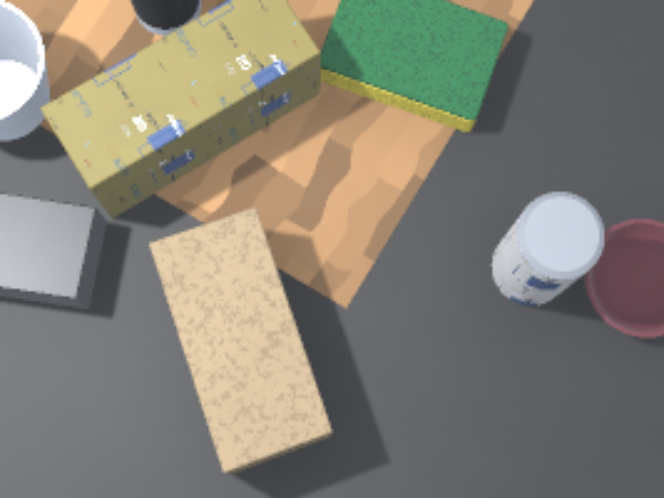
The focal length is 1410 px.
Find the real distance, not the image one, between the bowl at pixel [645, 280] and point [200, 56]. Answer in centimetres.
Answer: 33.8 cm
Give the depth of the bowl at pixel [645, 280] relative to the camera. Answer in centimetres.
Answer: 96.1 cm
From where this photo was taken, how far away is point [68, 115] (centimetres)?
Answer: 87.8 cm
Let me check the distance from point [421, 58] to point [108, 63]. Answer in centimetres.
Answer: 21.6 cm
Report the depth value at point [1, 295]. Answer in centimetres.
Answer: 95.1 cm
please estimate depth for point [150, 187]
Answer in centimetres.
Answer: 95.1 cm
